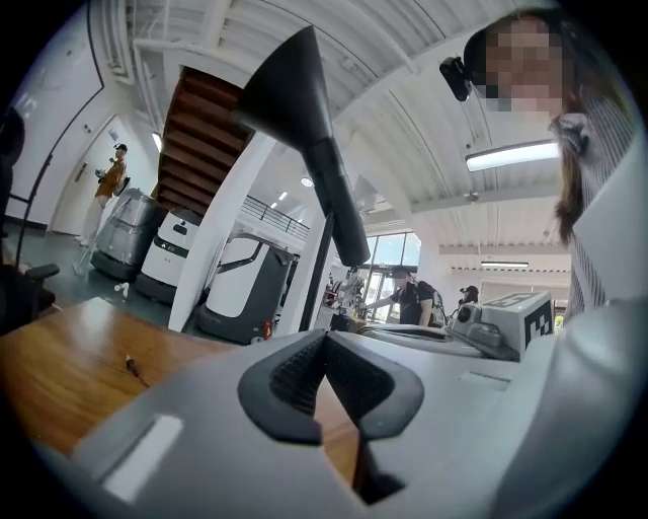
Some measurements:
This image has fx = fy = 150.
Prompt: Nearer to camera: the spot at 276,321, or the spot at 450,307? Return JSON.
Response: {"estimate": "spot at 276,321"}

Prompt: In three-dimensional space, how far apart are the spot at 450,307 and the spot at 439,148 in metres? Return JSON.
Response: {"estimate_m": 5.32}

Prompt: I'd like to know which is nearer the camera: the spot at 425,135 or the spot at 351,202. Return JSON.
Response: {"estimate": "spot at 351,202"}

